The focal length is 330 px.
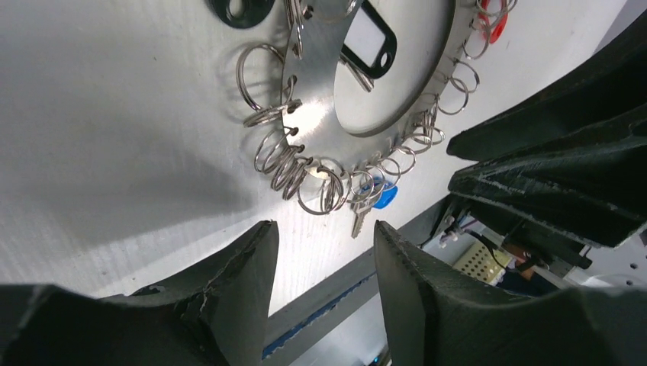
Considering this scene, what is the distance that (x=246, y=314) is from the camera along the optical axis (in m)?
0.096

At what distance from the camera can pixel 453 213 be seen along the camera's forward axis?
45.2 centimetres

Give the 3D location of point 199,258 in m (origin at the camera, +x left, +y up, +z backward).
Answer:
(0.060, -0.036, -0.158)

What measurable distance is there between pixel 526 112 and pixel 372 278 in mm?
259

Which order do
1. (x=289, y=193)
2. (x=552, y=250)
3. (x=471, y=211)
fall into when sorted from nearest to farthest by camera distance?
(x=289, y=193) < (x=552, y=250) < (x=471, y=211)

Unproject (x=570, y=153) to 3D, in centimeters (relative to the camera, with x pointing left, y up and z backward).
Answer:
(-10.4, 1.2, -14.2)

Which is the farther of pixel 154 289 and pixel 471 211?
pixel 471 211

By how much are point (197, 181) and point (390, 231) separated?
78 millimetres

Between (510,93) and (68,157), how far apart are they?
1.184 feet

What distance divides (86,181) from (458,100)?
242mm

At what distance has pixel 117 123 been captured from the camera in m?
0.099

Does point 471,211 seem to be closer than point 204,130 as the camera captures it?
No

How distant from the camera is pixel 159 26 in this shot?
0.094 m

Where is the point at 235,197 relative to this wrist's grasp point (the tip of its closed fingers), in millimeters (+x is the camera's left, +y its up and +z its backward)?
(40, 11, -3)

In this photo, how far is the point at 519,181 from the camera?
0.165m

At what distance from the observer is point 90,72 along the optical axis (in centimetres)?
8.8

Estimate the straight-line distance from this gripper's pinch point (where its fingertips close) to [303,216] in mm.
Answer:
54

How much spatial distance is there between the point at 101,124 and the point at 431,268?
0.335 feet

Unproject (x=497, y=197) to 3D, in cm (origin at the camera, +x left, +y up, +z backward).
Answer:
(-8.9, -0.8, -17.4)

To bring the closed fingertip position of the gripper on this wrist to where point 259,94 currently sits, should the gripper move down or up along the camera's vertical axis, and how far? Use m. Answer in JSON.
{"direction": "up", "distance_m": 0.052}

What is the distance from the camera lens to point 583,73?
152 millimetres

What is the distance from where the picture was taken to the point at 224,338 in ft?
0.251

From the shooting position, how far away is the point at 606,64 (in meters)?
0.143

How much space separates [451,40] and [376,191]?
0.347ft

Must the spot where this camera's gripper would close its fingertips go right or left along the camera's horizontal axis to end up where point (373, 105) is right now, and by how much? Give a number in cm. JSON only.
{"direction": "right", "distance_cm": 2.8}

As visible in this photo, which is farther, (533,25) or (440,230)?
(440,230)

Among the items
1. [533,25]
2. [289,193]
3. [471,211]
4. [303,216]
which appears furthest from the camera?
[471,211]
